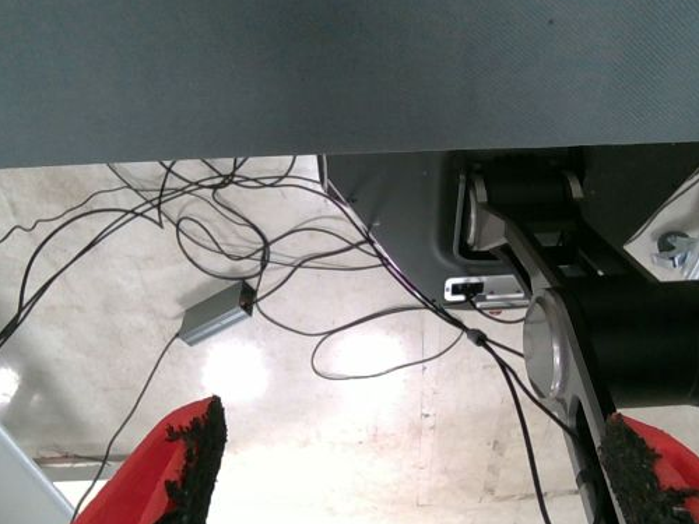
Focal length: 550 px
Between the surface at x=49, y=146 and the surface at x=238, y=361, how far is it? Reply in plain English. A string stretched from the surface at x=238, y=361 to the surface at x=49, y=146 would measure 58.5 in.
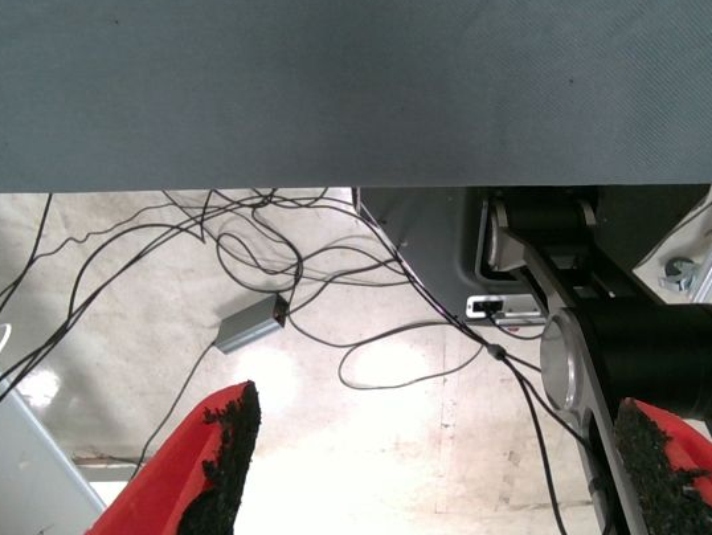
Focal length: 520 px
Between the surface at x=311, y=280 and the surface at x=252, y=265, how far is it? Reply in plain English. A string stretched from the surface at x=252, y=265 to the surface at x=311, y=280 would measure 6.4 in.
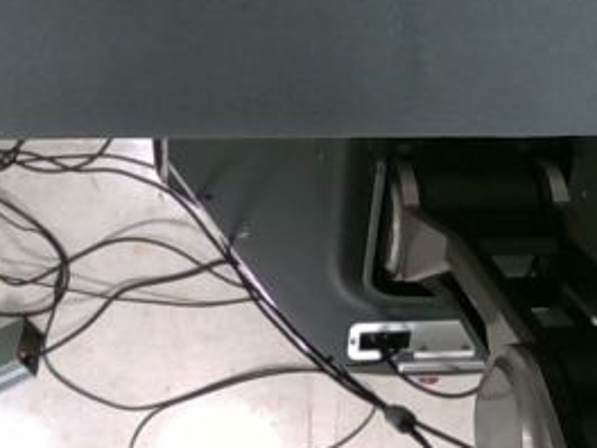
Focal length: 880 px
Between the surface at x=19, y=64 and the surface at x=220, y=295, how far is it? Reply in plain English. A string stretched from the surface at x=220, y=295 to the surface at x=19, y=64 would measure 47.8 in.
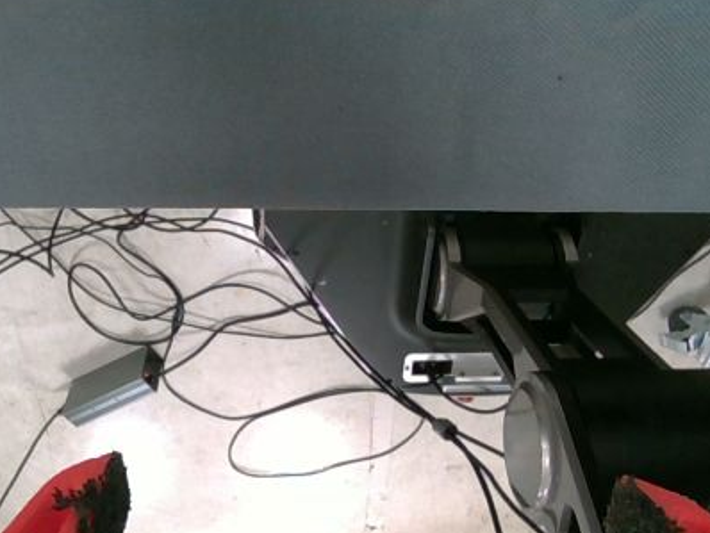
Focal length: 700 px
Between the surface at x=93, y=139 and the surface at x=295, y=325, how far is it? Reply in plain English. A string stretched from the surface at x=295, y=325 to the surface at x=93, y=139 would measure 47.5 in.
